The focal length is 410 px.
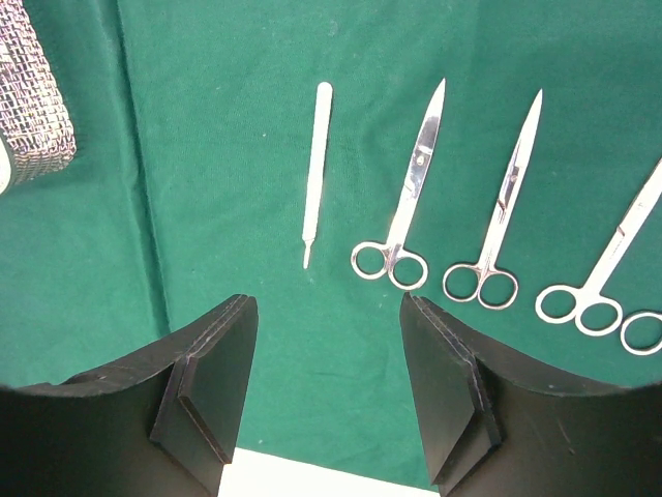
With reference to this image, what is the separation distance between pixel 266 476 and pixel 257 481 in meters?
0.015

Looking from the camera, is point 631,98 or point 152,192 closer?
point 631,98

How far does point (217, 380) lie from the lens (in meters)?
0.099

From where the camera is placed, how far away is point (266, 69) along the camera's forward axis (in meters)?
0.244

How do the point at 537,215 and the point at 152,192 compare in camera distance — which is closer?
the point at 537,215

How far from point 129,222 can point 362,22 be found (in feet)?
0.718

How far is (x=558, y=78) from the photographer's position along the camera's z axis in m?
0.212

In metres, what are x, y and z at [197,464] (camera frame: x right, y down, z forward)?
(-0.027, 0.045, 0.084)

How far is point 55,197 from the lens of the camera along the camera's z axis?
318 mm

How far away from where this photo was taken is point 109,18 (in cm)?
25.2

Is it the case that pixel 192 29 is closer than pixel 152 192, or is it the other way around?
pixel 192 29

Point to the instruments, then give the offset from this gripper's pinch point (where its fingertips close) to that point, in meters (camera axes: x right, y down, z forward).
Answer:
(407, 208), offset (0.053, -0.043, 0.109)

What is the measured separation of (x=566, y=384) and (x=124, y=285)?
34.3cm

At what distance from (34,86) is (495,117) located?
0.943 feet

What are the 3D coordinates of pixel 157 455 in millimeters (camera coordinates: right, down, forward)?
(-28, 34, 66)

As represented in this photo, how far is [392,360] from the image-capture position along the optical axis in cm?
30.8

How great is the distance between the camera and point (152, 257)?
320 millimetres

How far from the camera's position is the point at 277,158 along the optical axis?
26.5cm
